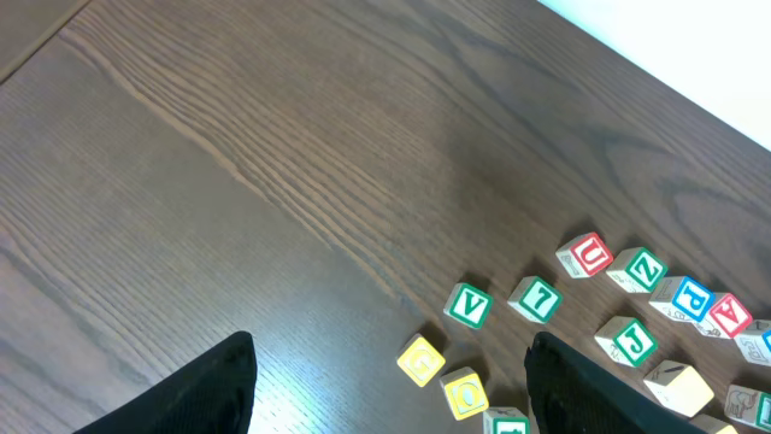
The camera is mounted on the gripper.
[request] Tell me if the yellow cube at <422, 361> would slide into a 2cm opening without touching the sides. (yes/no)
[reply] no
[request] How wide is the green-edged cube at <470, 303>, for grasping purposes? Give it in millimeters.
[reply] 35mm
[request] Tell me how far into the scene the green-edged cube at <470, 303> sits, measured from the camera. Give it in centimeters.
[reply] 33.4cm
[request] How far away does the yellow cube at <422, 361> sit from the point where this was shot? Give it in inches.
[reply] 12.8in
